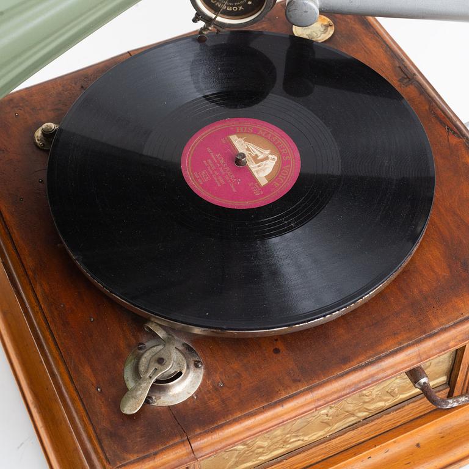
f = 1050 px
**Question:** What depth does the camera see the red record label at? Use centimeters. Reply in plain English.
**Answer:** The camera is 66.0 cm from the red record label.

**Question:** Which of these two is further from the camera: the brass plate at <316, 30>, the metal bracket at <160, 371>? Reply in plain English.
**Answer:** It would be the brass plate.

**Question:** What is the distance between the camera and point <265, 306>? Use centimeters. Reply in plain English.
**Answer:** Looks like 60.0 cm.

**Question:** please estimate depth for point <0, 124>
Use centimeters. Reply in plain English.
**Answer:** That's 70.7 cm.

